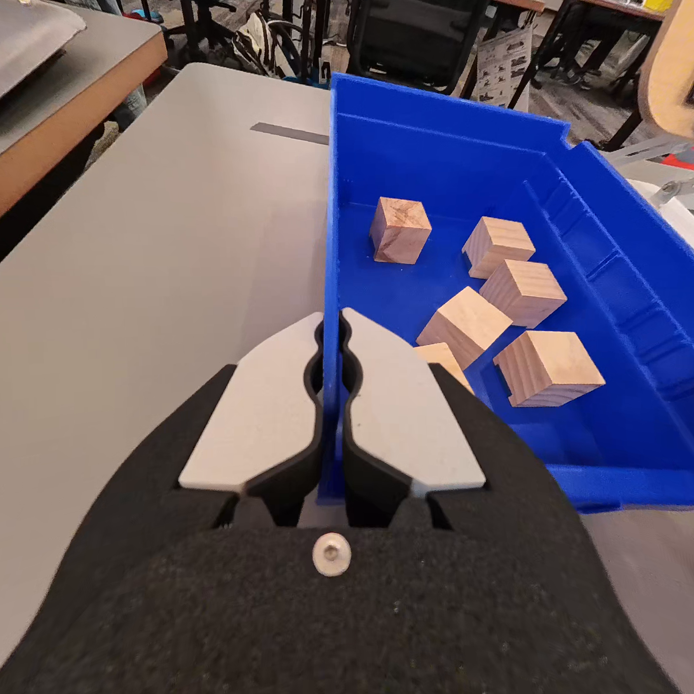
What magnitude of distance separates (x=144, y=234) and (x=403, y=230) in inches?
8.27

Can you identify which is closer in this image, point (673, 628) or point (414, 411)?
point (414, 411)

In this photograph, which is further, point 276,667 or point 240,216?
point 240,216

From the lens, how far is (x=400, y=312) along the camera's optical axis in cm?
25.1

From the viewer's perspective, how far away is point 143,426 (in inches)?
6.72

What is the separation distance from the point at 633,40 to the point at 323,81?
465.6cm

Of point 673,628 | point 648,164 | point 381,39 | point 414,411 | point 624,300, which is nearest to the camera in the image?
point 414,411

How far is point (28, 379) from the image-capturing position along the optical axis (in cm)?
17.1

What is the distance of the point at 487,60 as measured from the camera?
6.025 ft

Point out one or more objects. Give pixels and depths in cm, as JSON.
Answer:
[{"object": "blue plastic bin", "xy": [448, 125], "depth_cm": 26.7}]

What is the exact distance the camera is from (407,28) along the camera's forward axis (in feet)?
4.161

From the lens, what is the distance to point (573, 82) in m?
3.647

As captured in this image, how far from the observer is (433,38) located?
1.285m

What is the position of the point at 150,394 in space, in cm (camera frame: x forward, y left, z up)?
(18.0, 11.5, -2.8)

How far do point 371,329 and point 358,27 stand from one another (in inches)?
68.77

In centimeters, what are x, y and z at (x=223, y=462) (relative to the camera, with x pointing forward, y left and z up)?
(6.7, 2.7, -2.5)

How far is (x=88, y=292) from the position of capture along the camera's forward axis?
0.681 feet

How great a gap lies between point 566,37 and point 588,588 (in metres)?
5.345
